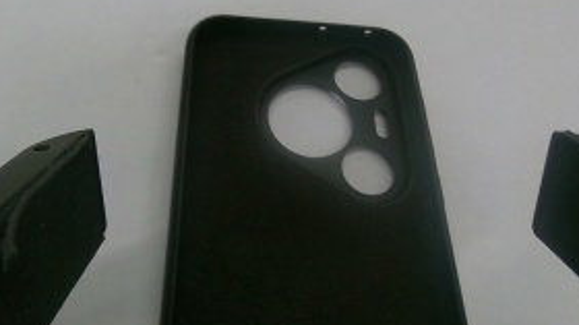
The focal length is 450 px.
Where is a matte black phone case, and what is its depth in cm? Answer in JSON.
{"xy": [315, 301], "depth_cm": 12.3}
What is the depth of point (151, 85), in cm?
15.2
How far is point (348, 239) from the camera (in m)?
0.133
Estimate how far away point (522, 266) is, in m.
0.139
